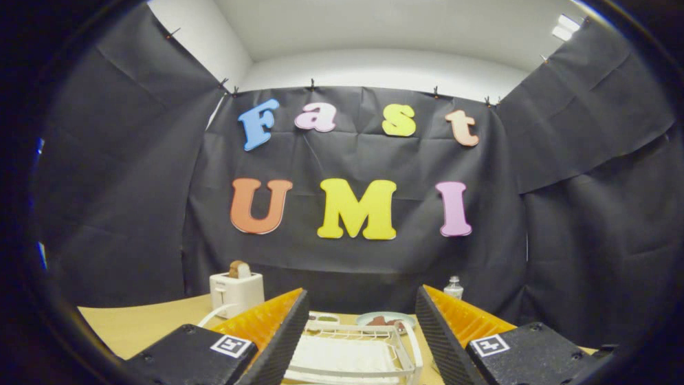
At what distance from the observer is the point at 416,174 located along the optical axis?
1.041 meters

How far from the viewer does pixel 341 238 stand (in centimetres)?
95.5

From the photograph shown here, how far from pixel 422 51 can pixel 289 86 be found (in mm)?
1341

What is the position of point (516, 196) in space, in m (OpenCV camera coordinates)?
(0.915, 0.015, 0.903)

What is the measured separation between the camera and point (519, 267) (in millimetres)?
780

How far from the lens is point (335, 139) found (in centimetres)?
112.4

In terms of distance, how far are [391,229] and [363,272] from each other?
0.250 meters

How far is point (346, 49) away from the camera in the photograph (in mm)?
1686

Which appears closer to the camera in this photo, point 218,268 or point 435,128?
point 218,268

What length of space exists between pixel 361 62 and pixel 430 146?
1.155 m

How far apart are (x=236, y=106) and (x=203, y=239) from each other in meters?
0.953

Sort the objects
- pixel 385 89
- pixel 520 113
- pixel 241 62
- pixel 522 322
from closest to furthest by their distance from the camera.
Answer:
pixel 522 322 < pixel 520 113 < pixel 385 89 < pixel 241 62

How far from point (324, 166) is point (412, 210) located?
48.3 centimetres

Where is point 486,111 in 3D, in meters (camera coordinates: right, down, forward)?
(0.913, -0.628, 1.118)

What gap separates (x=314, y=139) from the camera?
1.130 m

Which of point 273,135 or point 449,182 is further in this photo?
point 273,135

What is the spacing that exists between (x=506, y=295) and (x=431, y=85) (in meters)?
1.602

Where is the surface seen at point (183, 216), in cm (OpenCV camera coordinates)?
(-84.3, 13.2, 93.9)

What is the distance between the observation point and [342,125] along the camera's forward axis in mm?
1158

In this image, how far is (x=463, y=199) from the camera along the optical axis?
966 mm

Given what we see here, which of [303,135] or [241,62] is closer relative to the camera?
[303,135]

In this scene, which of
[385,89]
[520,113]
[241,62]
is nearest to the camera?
[520,113]

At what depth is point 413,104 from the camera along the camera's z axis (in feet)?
3.955
